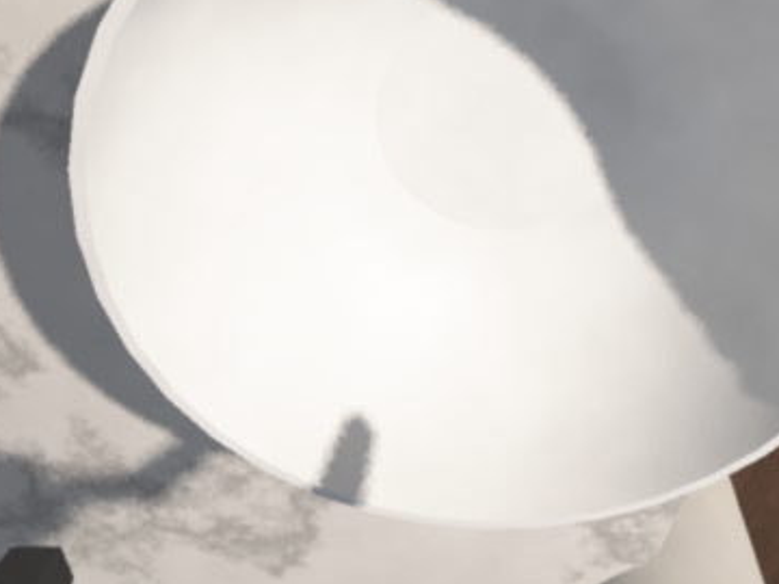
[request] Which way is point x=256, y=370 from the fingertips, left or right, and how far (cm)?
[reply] Something like 6 cm left.
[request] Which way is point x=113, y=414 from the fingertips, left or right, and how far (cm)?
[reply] Something like 14 cm left.
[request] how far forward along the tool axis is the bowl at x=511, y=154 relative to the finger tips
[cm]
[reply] 14 cm forward.
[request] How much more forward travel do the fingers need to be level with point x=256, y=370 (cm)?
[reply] Point x=256, y=370 is 10 cm ahead.
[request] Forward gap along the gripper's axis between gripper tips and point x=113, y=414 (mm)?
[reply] 144 mm from the fingertips.
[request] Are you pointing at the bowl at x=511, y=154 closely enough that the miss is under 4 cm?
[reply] yes
